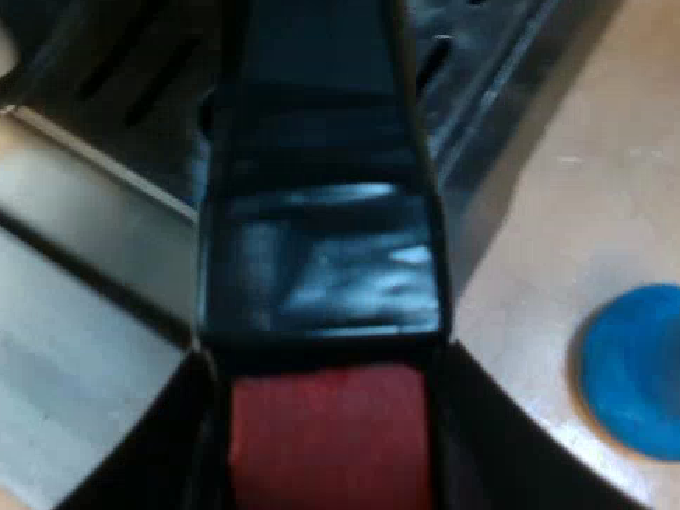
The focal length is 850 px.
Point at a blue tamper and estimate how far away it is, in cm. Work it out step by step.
Pixel: (654, 371)
Edges: (650, 285), (650, 458)
Size in pixels = 458 − 285 = 173 px
Real size ≈ 4.9 cm
Distance = focal length × real size ÷ size in pixels = 850 × 4.9 ÷ 173 = 24.1 cm
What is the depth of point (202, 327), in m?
0.09
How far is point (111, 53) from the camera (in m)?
0.24
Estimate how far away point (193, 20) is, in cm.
24.4
